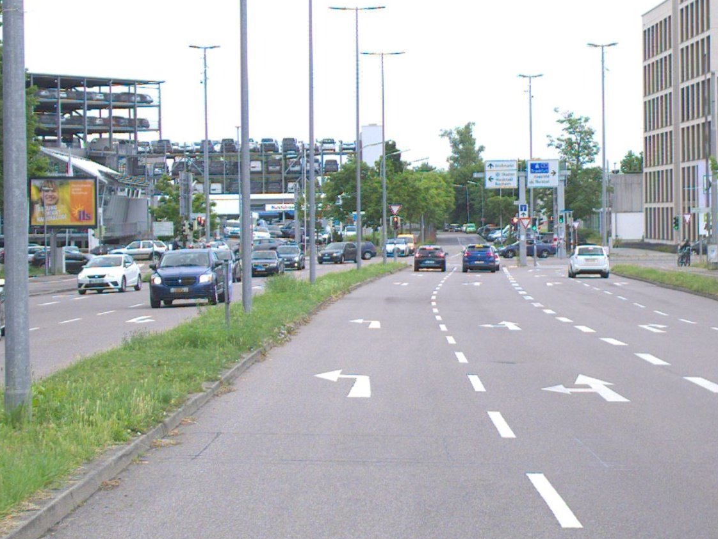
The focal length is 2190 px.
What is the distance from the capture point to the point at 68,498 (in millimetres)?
12549

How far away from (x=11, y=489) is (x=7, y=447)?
319 centimetres

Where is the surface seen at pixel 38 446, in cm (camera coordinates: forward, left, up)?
(1481, 216, -118)

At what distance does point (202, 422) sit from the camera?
19.2 metres

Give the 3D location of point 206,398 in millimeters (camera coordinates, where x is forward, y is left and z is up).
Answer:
(20954, 1452, -1219)

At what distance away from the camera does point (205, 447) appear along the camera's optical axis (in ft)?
56.2

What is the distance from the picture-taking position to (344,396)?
2329cm

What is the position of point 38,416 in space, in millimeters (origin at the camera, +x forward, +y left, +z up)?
(16588, 2413, -1104)

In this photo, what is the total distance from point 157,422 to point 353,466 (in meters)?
2.01

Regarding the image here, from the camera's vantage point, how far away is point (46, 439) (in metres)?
15.7

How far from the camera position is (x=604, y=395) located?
2415cm

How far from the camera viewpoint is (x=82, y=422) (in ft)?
54.0

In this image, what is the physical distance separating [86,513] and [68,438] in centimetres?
172

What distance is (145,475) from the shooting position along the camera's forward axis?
15.0 metres

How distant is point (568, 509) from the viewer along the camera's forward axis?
13372 mm

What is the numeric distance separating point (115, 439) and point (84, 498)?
2581mm
